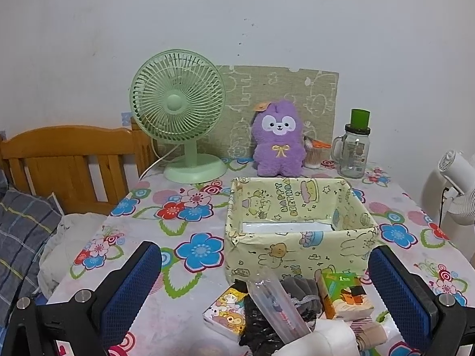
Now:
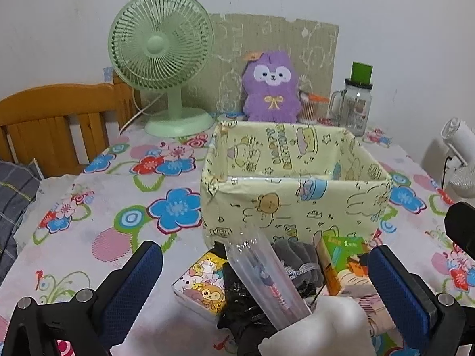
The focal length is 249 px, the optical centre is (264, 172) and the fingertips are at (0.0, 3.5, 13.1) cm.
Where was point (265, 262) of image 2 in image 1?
[276, 294]
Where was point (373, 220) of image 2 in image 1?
[364, 259]
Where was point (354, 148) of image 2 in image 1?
[350, 198]
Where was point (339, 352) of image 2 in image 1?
out of view
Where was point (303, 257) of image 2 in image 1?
[306, 290]
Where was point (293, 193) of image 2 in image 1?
[297, 242]
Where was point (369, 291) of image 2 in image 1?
[359, 316]
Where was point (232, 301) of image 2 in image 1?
[251, 324]
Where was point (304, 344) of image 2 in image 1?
[305, 355]
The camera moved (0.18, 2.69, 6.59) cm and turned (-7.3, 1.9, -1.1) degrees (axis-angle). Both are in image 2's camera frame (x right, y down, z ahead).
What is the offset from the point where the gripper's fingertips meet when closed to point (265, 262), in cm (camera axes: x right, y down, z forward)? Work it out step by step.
Match in image 1: (276, 294)
Lens distortion: too large to triangulate
Depth by eye ~ 17.6 cm
Right of the camera ~ 0.1 cm
Down from the camera ~ 6.6 cm
Offset = (right, down, depth) - fingertips = (0.1, 6.6, 17.6) - (0.0, 3.5, 13.1) = (0.1, 3.1, 4.5) cm
Would closing now pinch that exact spot? no
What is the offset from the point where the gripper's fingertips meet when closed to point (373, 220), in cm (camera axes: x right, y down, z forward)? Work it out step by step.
Match in image 1: (364, 259)
Lens distortion: too large to triangulate
Depth by eye ~ 25.6 cm
Right of the camera ~ 12.3 cm
Down from the camera ~ 5.3 cm
Offset = (right, down, depth) - fingertips = (12.3, 5.3, 25.6) - (0.0, 3.5, 13.1) = (12.3, 1.8, 12.5) cm
Would closing now pinch that exact spot? no
